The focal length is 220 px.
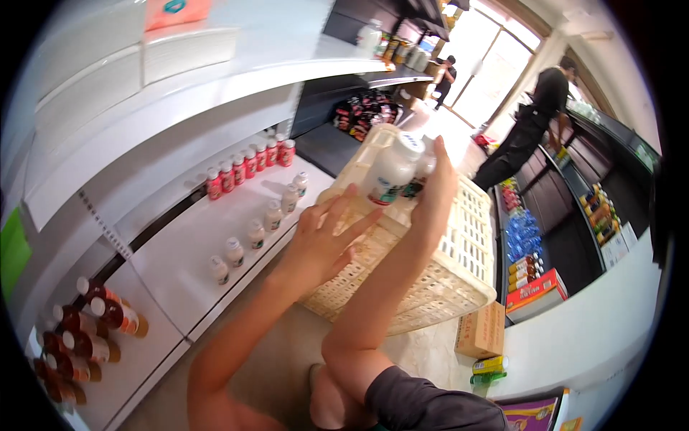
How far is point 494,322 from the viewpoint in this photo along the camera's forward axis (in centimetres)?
81.0

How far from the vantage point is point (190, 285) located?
551 mm

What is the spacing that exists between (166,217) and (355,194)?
0.713 metres

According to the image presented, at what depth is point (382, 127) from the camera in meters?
0.535

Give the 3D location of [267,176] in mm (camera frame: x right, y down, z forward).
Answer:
(-272, -156, 914)

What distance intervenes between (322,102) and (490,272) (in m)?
1.094

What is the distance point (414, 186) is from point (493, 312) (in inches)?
42.12

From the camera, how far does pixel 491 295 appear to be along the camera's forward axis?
322mm

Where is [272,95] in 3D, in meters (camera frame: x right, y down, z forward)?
(-0.219, -0.442, 0.728)

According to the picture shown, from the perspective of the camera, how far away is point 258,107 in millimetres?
723

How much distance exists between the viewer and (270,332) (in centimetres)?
71.2

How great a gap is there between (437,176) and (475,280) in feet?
0.703

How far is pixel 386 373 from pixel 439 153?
1.024ft

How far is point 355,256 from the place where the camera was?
0.423 m

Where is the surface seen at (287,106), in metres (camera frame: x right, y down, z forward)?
(-0.182, -0.445, 0.831)

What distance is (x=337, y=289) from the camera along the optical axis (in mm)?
562

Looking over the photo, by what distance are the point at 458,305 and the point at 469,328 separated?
69.3 centimetres

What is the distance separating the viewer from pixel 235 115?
664 millimetres
